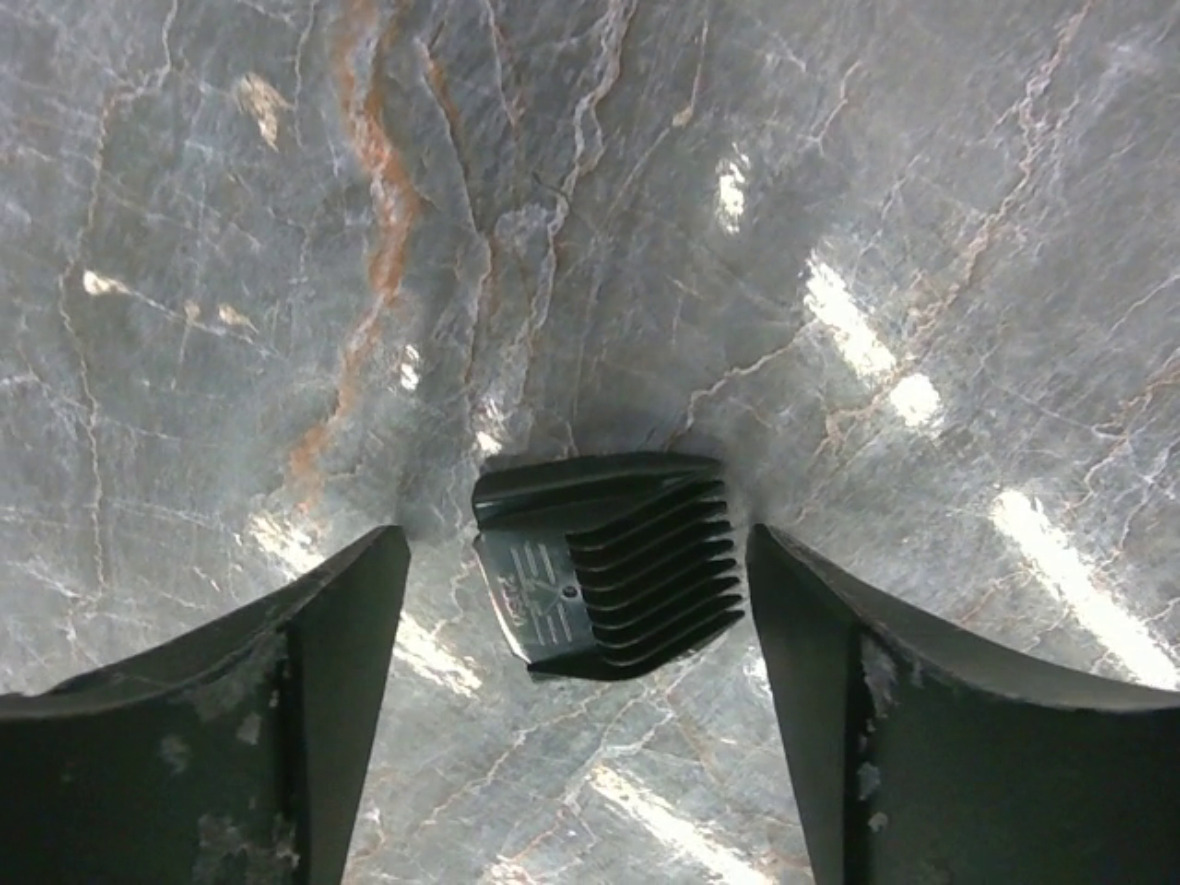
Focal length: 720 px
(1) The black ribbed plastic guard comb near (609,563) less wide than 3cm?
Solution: No
